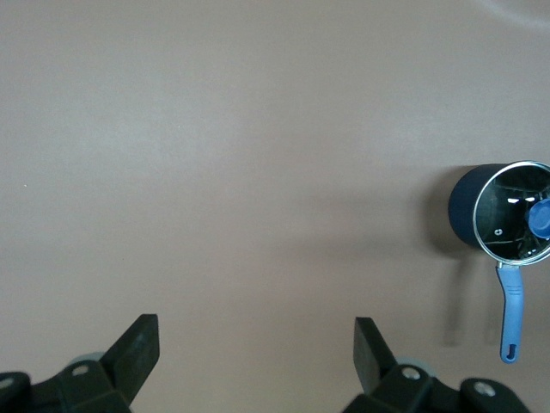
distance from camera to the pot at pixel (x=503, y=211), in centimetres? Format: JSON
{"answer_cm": 55.5}
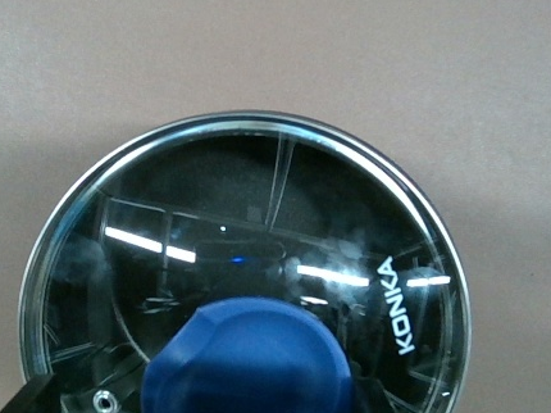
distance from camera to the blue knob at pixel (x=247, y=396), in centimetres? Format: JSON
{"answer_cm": 14.0}
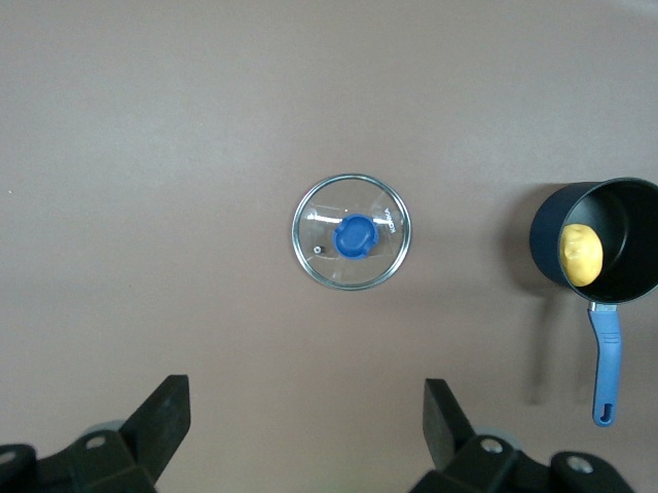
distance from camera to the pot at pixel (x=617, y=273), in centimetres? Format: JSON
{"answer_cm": 58.1}
